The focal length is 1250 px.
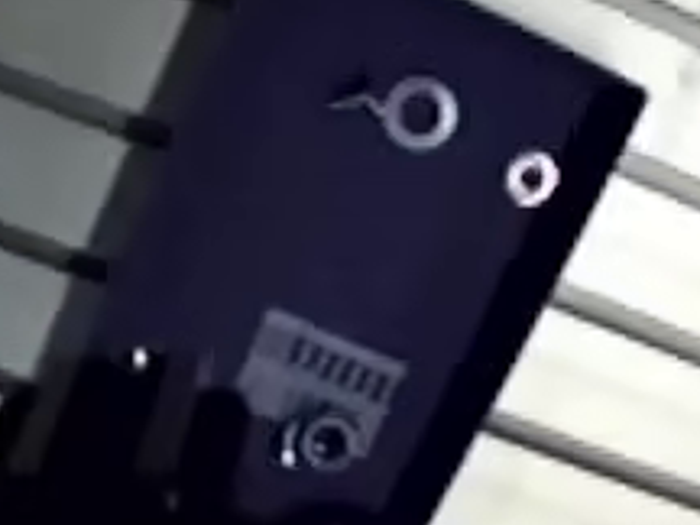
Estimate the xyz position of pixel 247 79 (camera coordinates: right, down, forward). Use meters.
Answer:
(-0.032, -0.058, 0.391)

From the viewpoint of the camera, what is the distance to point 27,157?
0.401m

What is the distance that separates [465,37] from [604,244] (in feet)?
0.277

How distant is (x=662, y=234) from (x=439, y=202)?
0.256ft

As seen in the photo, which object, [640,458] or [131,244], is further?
[640,458]

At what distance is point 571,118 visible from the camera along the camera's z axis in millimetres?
398

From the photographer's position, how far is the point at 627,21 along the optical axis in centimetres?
39.4

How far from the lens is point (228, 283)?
0.406 metres

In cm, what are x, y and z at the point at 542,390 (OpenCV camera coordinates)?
(6.6, 4.4, 42.3)

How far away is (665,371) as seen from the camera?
0.423 metres

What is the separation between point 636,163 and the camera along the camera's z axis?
415 millimetres

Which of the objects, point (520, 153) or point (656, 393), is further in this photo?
point (656, 393)

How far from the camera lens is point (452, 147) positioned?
39.8 cm

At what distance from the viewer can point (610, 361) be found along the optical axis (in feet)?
1.383

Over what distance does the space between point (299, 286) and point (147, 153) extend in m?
0.066

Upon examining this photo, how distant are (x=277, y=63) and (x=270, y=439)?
4.95 inches

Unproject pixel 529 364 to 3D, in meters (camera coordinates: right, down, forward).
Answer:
(0.061, 0.035, 0.421)

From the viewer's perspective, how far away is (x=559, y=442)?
1.428 feet

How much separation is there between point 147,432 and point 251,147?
0.249 meters

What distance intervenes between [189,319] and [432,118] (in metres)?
0.103

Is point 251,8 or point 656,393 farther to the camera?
point 656,393
